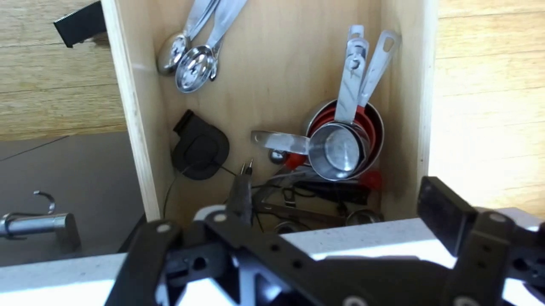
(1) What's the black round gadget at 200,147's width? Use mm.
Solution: Just about 54 millimeters.
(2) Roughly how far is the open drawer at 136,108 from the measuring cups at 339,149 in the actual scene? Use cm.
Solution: My estimate is 18.7 centimeters.
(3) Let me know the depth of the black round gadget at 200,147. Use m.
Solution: Roughly 0.343 meters.
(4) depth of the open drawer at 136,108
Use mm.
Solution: Depth: 254 millimeters.
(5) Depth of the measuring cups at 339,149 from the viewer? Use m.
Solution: The camera is 0.306 meters from the measuring cups at 339,149.
